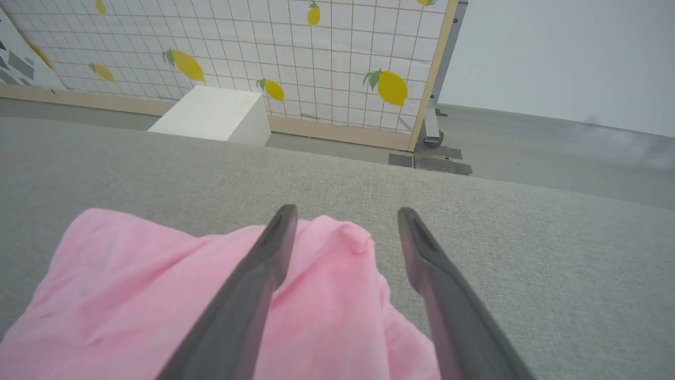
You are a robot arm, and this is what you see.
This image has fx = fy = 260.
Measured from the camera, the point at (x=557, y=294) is 7.1 inches away.
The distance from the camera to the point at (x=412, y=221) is 3.8 inches.
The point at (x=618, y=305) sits 6.9 inches from the camera.
